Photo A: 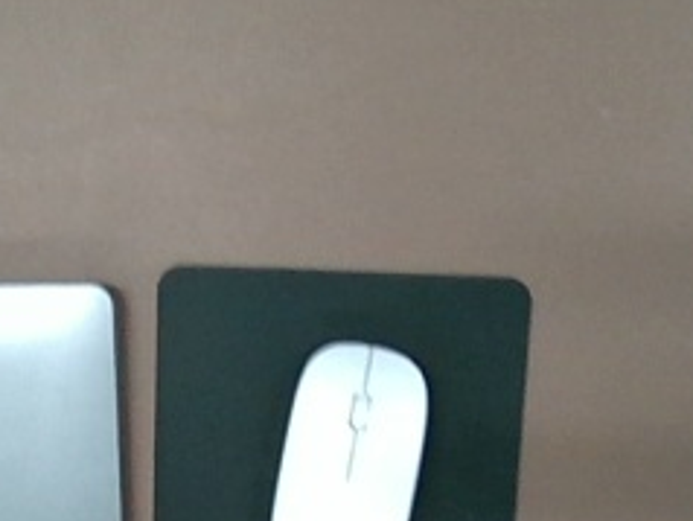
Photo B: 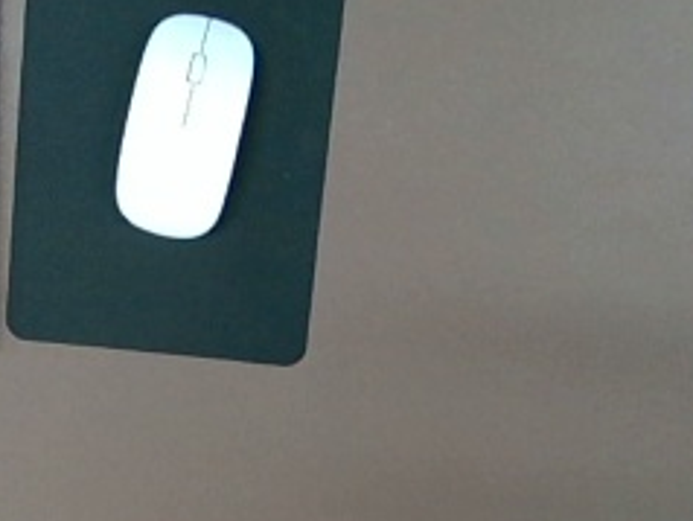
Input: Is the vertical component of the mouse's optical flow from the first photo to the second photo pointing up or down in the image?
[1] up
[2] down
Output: [1]
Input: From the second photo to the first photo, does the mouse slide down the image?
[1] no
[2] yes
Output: [2]
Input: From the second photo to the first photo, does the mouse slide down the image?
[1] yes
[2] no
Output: [1]
